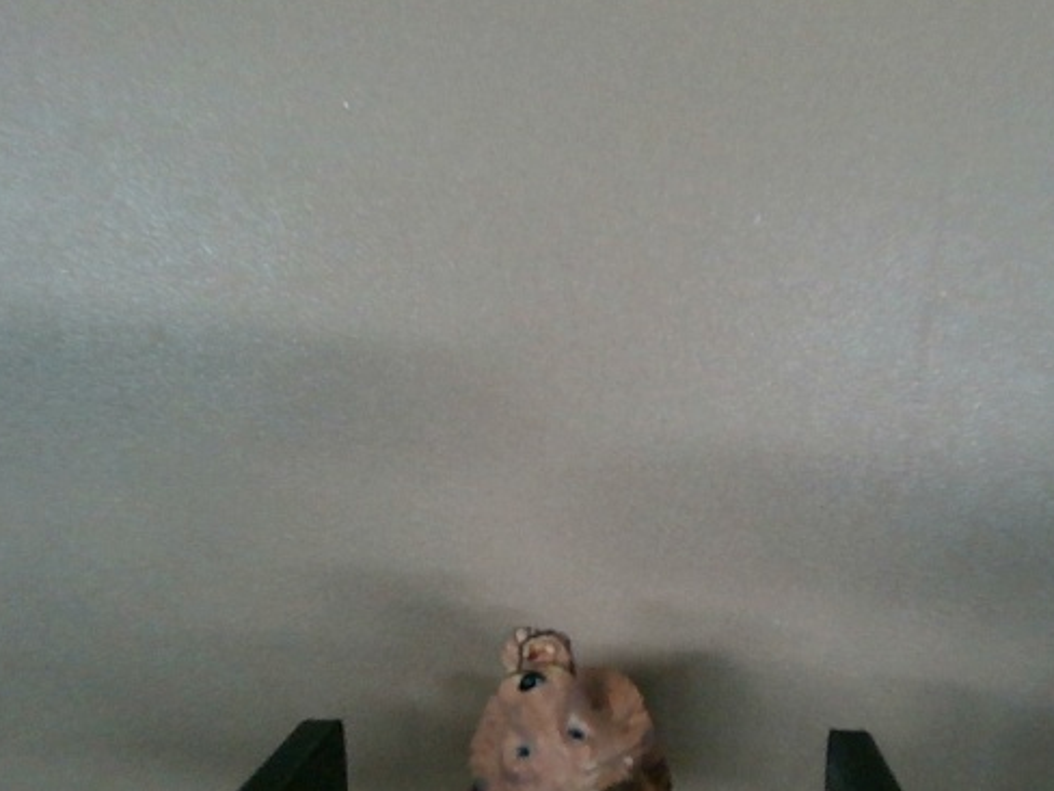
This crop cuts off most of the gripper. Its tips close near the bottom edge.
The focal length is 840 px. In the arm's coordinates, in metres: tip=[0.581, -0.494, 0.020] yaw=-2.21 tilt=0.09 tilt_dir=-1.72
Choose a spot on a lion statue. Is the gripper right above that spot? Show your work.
Lion statue: pixel (564, 768)
Going straight down, the gripper lands at: (587, 779)
Offset right in the picture ≈ -0.003 m
Offset up in the picture ≈ 0.023 m
Picture right, in the arm's axes = (cos(yaw), sin(yaw)) = (cos(-2.21), sin(-2.21)) = (-0.597, -0.803)
Picture up, in the arm's axes = (-sin(yaw), cos(yaw)) = (0.803, -0.597)
Move = offset right × picture right + offset up × picture up = -0.003 × (-0.597, -0.803) + 0.023 × (0.803, -0.597) = (0.020, -0.011) m
Goal = tip + move = (0.581, -0.494) + (0.020, -0.011) = (0.601, -0.505) m
Distance to move = √(0.020² + (-0.011)²) = 0.023 m
Lined up (within 0.02 m)? 0.023 ≥ 0.02, so no
